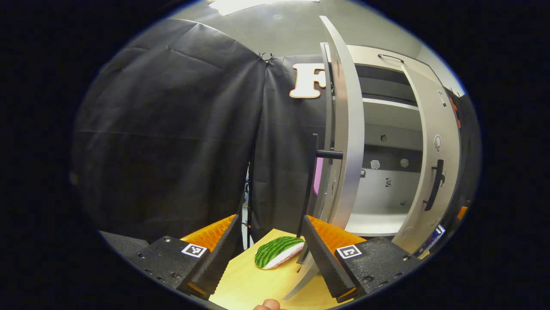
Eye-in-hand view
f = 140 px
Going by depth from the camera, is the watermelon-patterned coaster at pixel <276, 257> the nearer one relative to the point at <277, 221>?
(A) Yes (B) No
(A)
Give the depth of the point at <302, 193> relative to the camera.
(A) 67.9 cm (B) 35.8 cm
(A)
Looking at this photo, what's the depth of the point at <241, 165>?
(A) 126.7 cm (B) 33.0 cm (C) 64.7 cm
(C)
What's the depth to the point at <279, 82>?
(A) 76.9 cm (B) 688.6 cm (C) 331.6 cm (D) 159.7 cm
(A)
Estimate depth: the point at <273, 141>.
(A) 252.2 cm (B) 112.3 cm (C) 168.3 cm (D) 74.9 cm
(D)
